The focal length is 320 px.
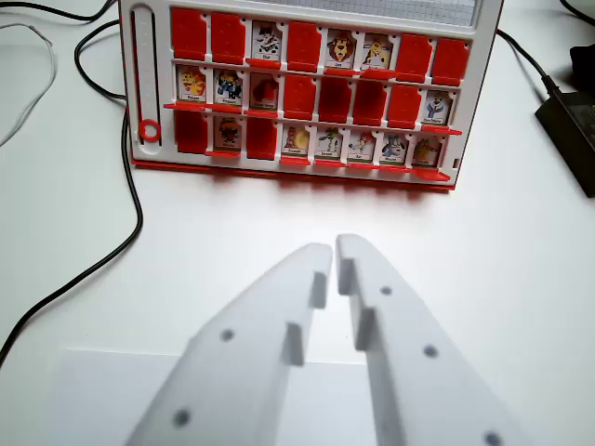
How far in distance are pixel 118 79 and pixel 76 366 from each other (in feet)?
0.933

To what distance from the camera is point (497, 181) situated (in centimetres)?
33.9

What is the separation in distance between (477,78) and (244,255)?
25.5cm

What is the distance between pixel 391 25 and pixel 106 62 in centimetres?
30.5

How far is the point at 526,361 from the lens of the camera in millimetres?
258

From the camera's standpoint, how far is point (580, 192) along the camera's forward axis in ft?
1.123

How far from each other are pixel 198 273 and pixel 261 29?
0.207 m

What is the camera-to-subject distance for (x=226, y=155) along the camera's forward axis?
291 millimetres

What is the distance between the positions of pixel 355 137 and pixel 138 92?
0.194m

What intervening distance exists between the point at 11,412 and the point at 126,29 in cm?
29.3

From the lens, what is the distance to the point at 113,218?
280 millimetres

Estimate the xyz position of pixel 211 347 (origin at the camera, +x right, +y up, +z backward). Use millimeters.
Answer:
(-17, -25, -61)

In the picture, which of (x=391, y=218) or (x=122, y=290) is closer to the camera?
(x=122, y=290)

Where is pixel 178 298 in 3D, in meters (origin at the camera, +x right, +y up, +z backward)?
(-0.097, -0.068, -0.255)

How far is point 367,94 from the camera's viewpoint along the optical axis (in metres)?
0.284

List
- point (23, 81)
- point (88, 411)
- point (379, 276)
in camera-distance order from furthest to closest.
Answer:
point (23, 81)
point (88, 411)
point (379, 276)

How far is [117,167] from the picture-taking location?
0.991 ft

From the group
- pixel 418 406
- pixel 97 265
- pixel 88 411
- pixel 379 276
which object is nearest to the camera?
pixel 418 406

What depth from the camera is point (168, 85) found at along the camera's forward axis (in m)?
0.274

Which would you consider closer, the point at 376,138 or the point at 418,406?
the point at 418,406

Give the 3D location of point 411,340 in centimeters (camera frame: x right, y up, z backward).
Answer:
(2.2, -2.5, -6.3)

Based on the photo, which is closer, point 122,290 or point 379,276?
point 379,276

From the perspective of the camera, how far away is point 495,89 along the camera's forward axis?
1.334ft
